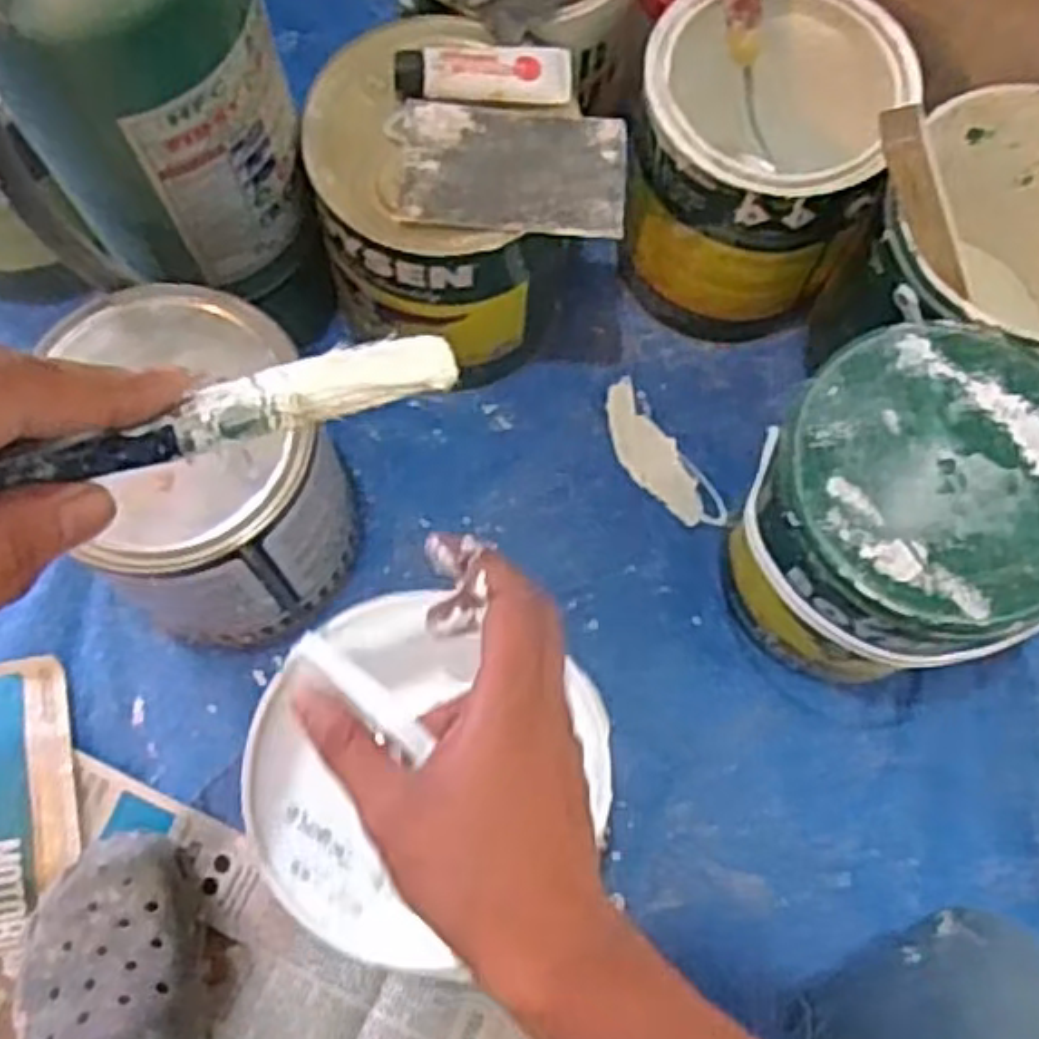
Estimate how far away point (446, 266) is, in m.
0.681
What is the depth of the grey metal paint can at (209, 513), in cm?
69.1
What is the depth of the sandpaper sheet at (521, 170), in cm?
66.0
